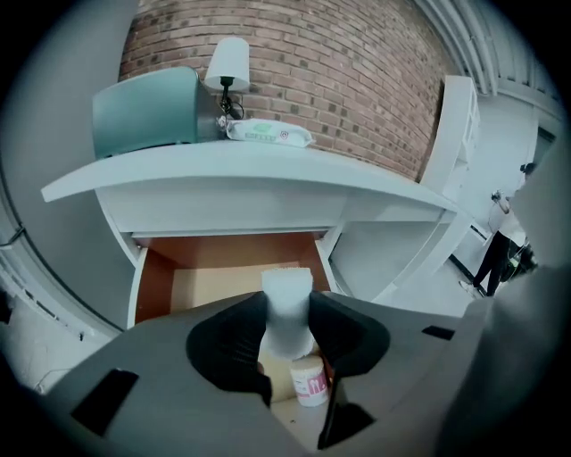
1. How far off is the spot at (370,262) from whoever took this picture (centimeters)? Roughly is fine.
43 centimeters
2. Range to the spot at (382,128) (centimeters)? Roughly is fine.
67 centimeters
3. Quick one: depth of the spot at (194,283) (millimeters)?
237 millimeters
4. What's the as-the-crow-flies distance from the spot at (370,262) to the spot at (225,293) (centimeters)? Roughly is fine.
47 centimeters
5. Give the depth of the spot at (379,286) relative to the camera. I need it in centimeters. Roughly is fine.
40 centimeters
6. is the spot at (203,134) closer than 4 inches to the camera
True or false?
False
